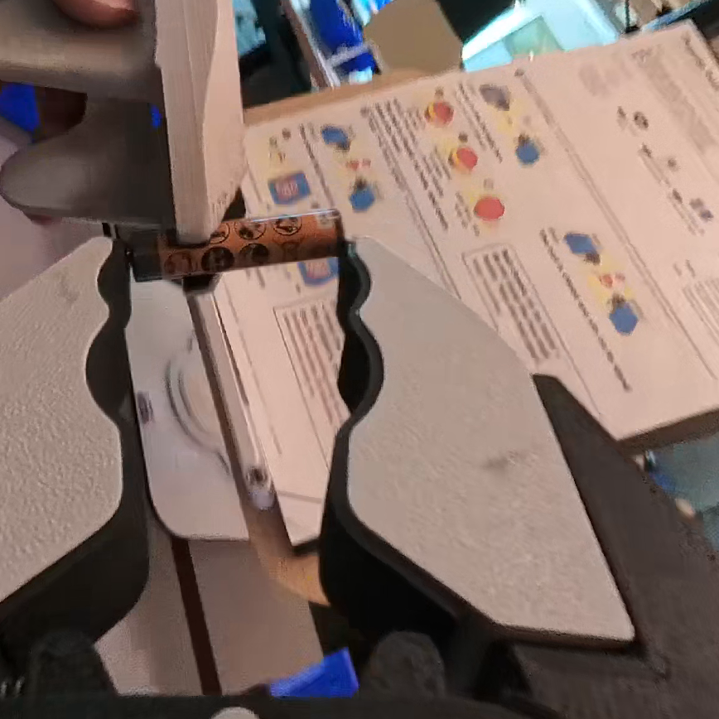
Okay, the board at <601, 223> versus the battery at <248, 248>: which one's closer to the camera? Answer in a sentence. Measured from the camera, the closer of the board at <601, 223> and the battery at <248, 248> is the battery.
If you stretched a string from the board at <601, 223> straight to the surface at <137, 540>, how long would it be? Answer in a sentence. A string stretched from the board at <601, 223> to the surface at <137, 540> would measure 0.467 m.
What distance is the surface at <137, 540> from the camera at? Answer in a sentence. The surface at <137, 540> has a depth from the camera of 0.075 m.
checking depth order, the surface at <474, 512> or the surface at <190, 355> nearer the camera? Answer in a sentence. Looking at the surface at <474, 512> and the surface at <190, 355>, the camera sits closer to the surface at <474, 512>.
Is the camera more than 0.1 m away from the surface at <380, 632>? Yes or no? no
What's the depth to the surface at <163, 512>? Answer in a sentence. The surface at <163, 512> appears at a camera distance of 0.455 m.
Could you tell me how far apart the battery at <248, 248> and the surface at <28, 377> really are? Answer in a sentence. The direct distance between the battery at <248, 248> and the surface at <28, 377> works out to 0.055 m.
